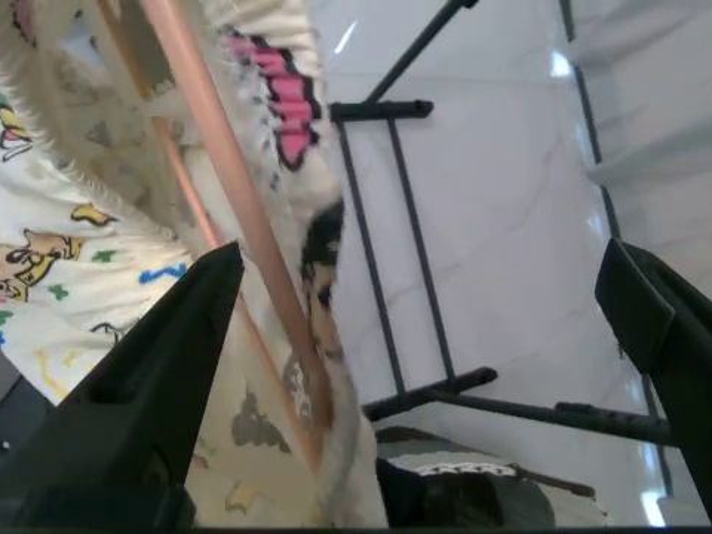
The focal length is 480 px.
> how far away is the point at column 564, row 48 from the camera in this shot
1.48 m
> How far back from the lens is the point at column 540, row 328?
1.32 m
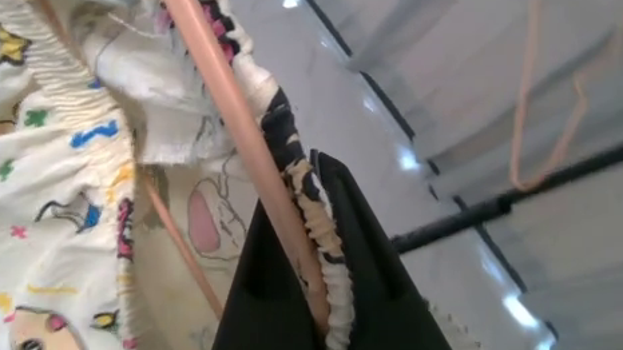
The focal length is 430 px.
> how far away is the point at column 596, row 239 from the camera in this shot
1.32 m
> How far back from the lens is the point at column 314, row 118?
1.48 m
